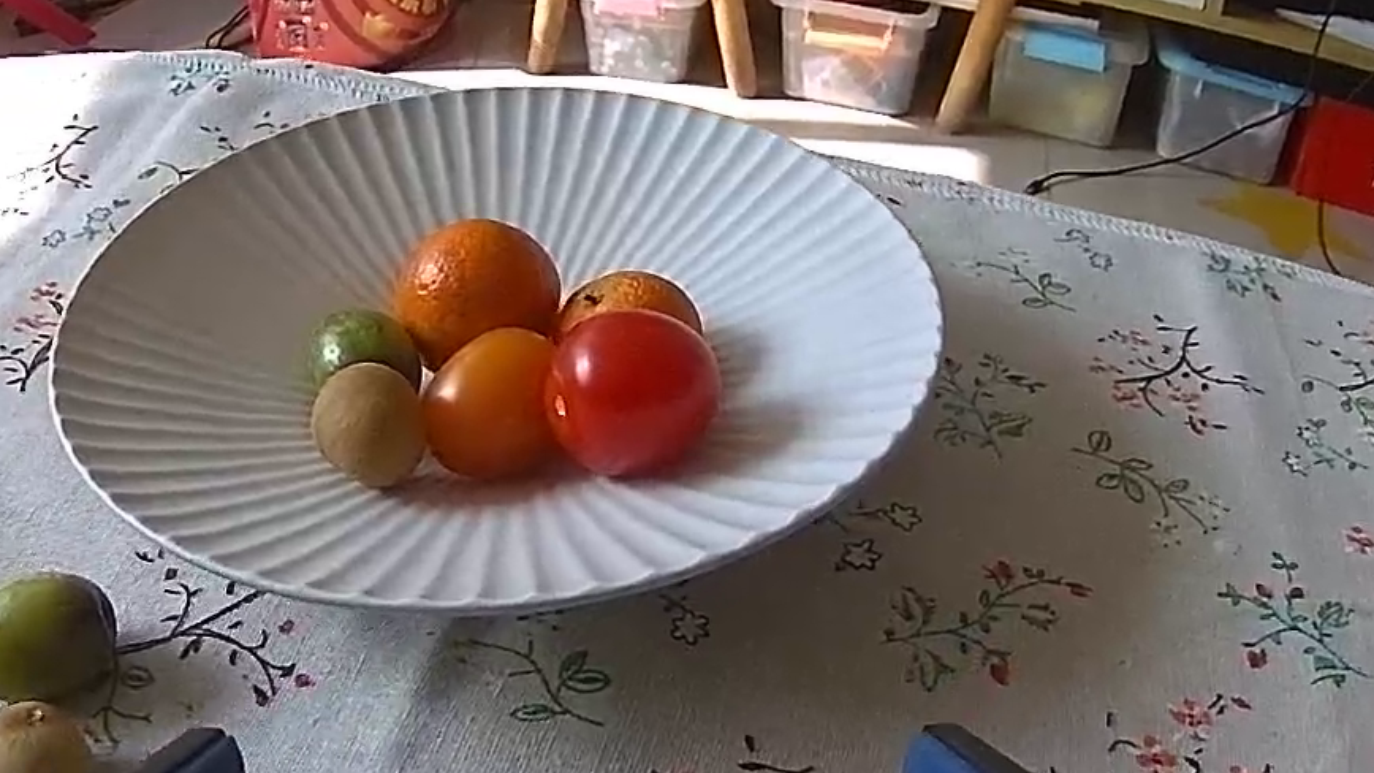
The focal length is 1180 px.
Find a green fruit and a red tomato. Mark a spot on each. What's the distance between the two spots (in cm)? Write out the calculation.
Green fruit: pixel (41, 639), depth ≈ 21.9 cm
Red tomato: pixel (630, 382), depth ≈ 24.0 cm
Offset across the image ≈ 13.0 cm
Depth offset = 24.0 - 21.9 = 2.1 cm
Straight-line distance = √(offset across the image² + depth offset²) = √(13.0² + 2.1²) = 13.2 cm
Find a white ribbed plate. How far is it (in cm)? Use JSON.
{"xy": [182, 396], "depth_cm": 26.9}
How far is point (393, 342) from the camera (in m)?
0.272
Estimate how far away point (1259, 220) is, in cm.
102.7
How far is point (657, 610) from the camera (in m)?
0.251
